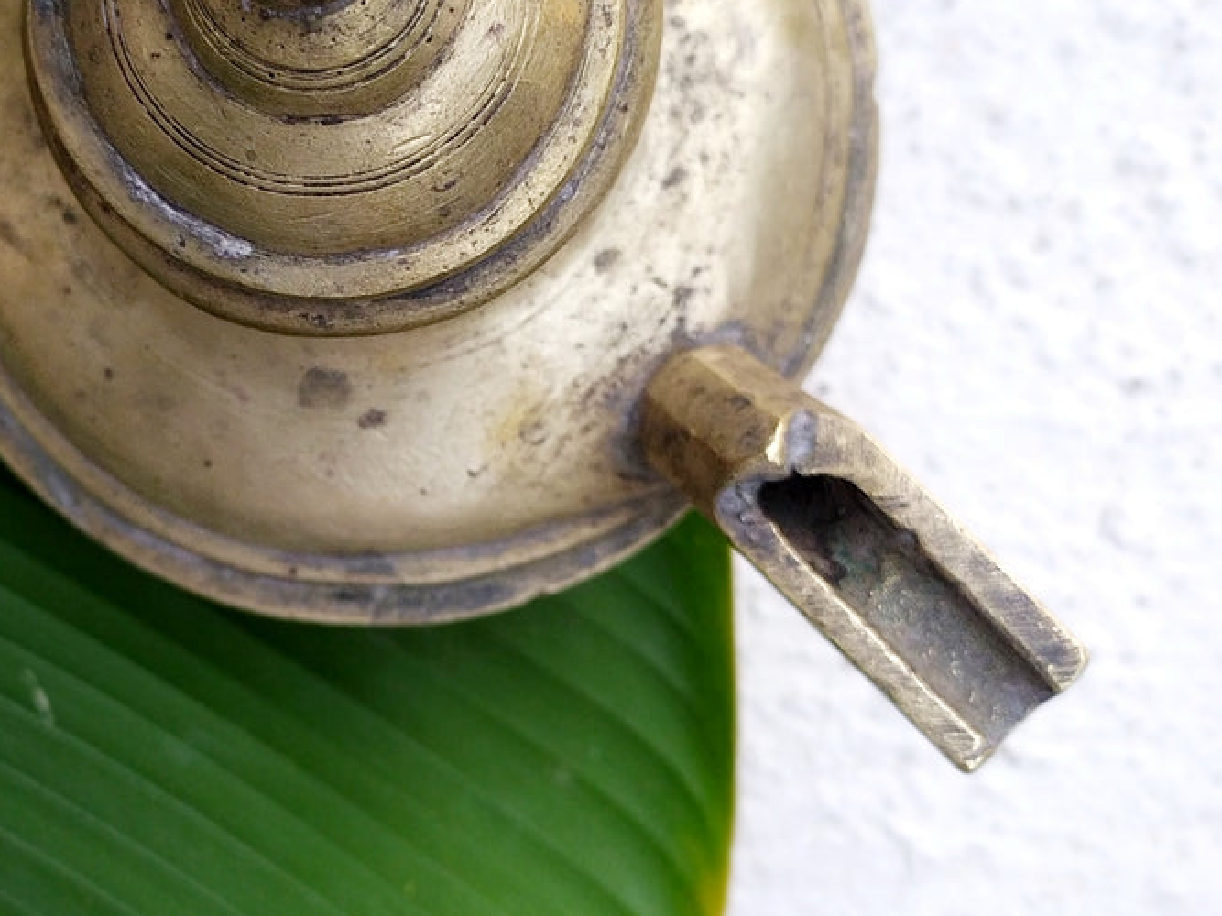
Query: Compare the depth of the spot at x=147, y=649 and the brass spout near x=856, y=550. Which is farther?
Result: Of the spot at x=147, y=649 and the brass spout near x=856, y=550, the camera is farther from the spot at x=147, y=649.
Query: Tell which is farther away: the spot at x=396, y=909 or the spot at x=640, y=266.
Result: Comparing how far the spot at x=396, y=909 and the spot at x=640, y=266 are from the camera, the farther is the spot at x=396, y=909.
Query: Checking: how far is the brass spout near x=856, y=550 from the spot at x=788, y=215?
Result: A string stretched from the brass spout near x=856, y=550 to the spot at x=788, y=215 would measure 0.046 meters.
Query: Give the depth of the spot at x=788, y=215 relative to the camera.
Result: The estimated depth of the spot at x=788, y=215 from the camera is 0.257 meters.
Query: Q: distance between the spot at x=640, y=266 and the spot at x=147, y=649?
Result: Straight-line distance, the spot at x=640, y=266 to the spot at x=147, y=649: 0.082 meters.
